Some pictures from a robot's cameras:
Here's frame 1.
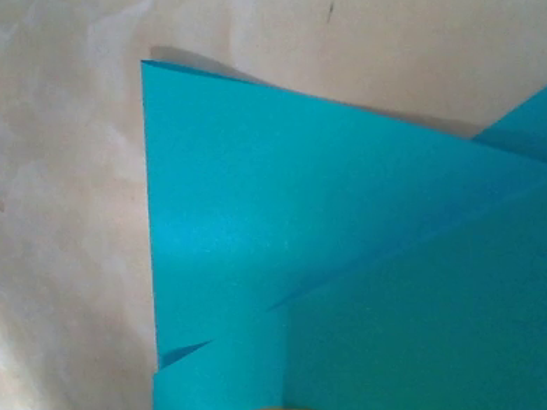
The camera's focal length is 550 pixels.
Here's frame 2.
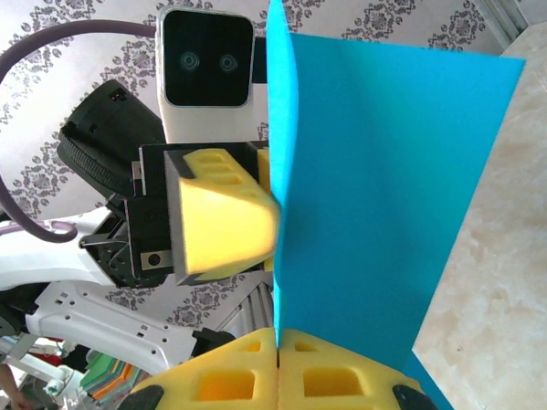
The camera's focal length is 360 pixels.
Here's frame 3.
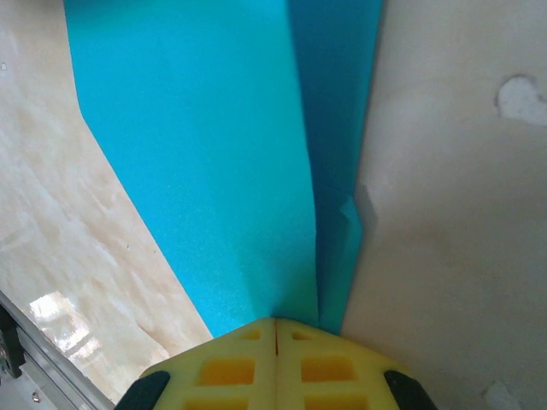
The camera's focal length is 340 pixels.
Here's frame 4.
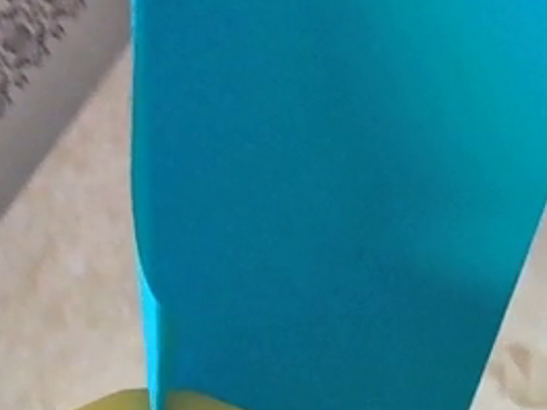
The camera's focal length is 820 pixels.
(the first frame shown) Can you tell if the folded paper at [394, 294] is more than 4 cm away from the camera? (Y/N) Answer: Y
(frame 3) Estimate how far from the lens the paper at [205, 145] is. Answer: 8.3 cm
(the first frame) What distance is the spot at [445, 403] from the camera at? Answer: 6.7 cm
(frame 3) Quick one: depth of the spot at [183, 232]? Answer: 9.9 cm
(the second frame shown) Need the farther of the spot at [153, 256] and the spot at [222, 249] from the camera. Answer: the spot at [153, 256]
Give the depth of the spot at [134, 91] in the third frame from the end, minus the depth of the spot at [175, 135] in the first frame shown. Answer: 56.7 cm
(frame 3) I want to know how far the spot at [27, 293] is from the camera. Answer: 22.1 cm
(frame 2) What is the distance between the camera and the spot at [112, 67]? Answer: 63.7 cm
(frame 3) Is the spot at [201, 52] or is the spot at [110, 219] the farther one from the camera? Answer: the spot at [110, 219]
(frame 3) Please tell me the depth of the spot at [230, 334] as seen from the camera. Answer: 8.0 cm
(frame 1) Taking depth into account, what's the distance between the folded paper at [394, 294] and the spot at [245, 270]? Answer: 2.6 cm
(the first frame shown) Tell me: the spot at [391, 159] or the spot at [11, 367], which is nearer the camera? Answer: the spot at [391, 159]
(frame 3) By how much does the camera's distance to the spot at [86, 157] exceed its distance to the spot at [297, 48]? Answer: 6.1 cm
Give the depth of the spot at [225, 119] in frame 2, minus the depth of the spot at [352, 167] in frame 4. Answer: 8.3 cm
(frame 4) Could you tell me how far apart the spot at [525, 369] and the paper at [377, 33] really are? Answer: 25.8 cm
